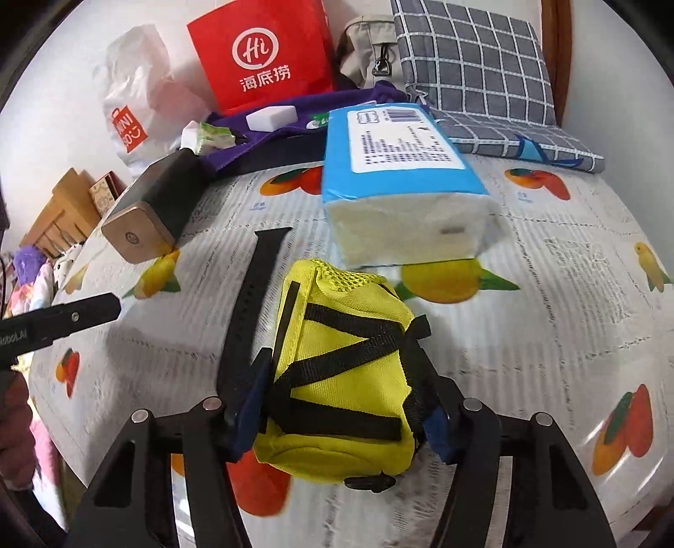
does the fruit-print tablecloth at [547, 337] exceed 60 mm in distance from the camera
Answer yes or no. yes
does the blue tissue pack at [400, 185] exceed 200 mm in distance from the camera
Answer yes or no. no
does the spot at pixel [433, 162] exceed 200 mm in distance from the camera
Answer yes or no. no
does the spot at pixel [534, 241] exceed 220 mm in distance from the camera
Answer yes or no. no
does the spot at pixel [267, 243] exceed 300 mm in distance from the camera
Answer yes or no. no
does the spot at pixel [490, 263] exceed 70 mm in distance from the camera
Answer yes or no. yes
